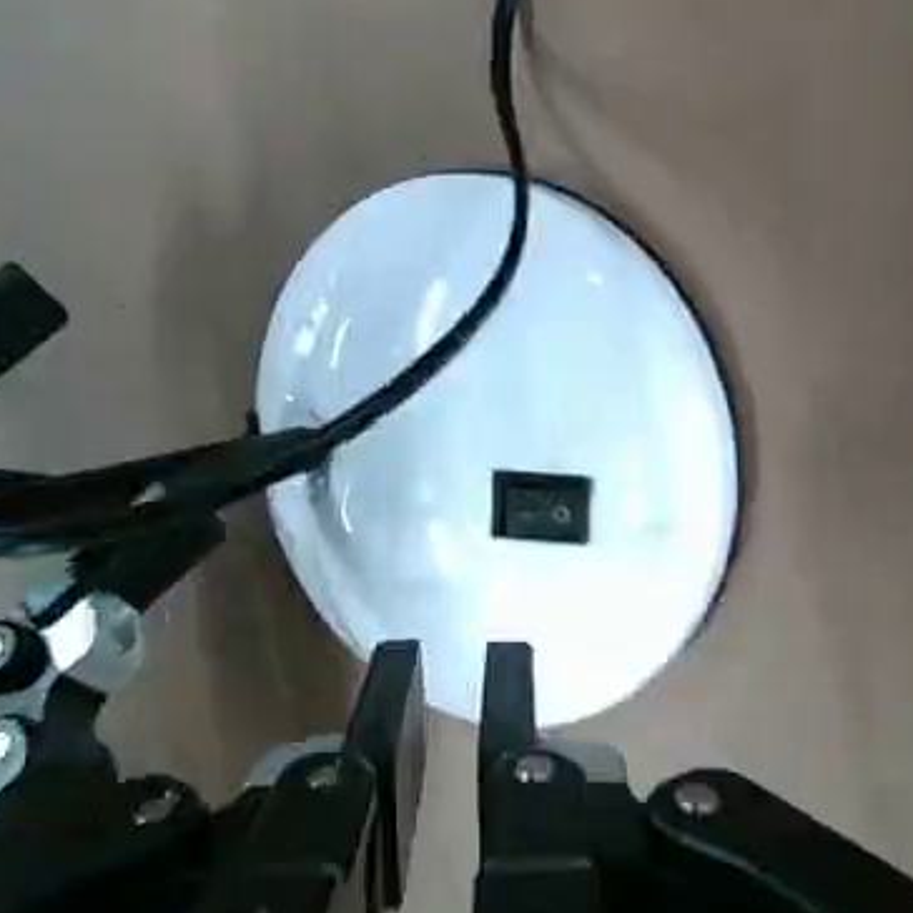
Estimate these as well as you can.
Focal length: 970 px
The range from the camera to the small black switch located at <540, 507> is 0.224 m.
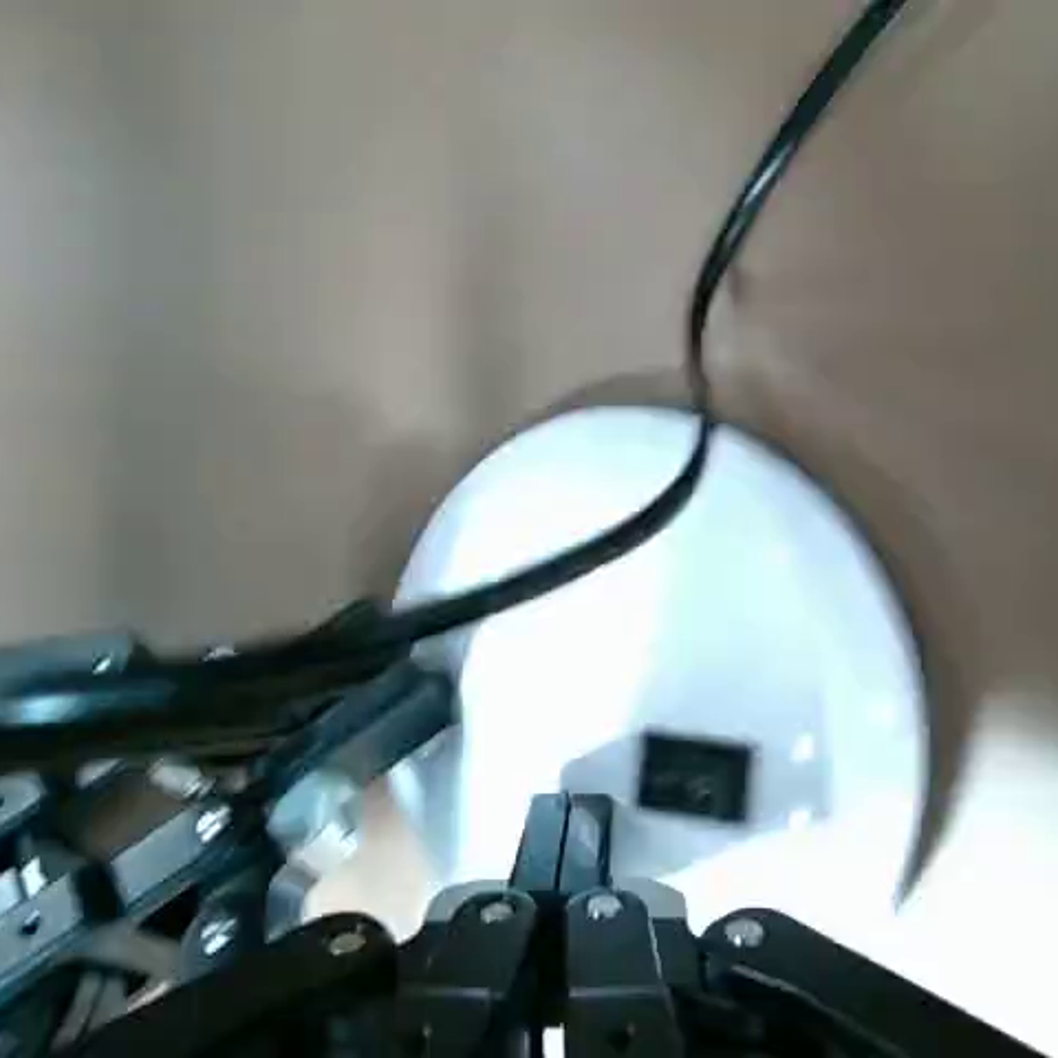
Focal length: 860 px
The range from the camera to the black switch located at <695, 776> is 0.179 m.
